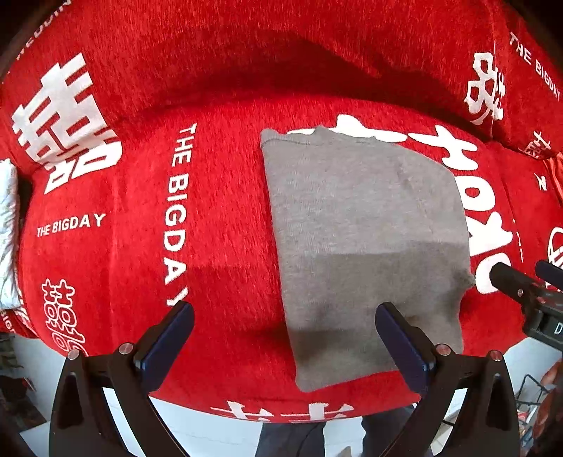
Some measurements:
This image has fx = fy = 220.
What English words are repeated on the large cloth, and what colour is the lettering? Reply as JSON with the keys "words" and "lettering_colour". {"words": "THE BIGDAY", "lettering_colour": "white"}
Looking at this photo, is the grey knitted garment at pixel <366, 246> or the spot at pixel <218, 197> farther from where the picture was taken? the spot at pixel <218, 197>
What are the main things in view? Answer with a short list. Printed red cloth, folded grey fabric, black gripper parts, someone's legs
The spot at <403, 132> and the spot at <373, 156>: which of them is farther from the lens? the spot at <403, 132>
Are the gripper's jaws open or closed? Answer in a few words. Open
